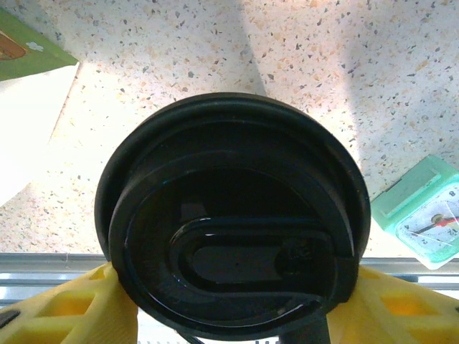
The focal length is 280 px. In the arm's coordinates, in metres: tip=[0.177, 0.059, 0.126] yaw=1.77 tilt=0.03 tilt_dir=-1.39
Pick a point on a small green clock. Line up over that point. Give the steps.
Small green clock: at (423, 216)
Going straight down, the gripper lands at: (238, 149)
Gap right in the image ≈ 0.126 m
Gap up in the image ≈ -0.039 m
Image right, in the arm's axes = (cos(yaw), sin(yaw)) = (cos(1.77), sin(1.77)) = (-0.198, 0.980)
Image up, in the arm's axes = (-sin(yaw), cos(yaw)) = (-0.980, -0.198)
Move = gap right × image right + gap up × image up = 0.126 × (-0.198, 0.980) + (-0.039) × (-0.980, -0.198) = (0.013, 0.131) m
Goal = tip + move = (0.177, 0.059) + (0.013, 0.131) = (0.190, 0.190) m
Distance to move = √(0.013² + 0.131²) = 0.132 m
Lined up before moving (within 0.02 m)? 0.132 ≥ 0.02, so no
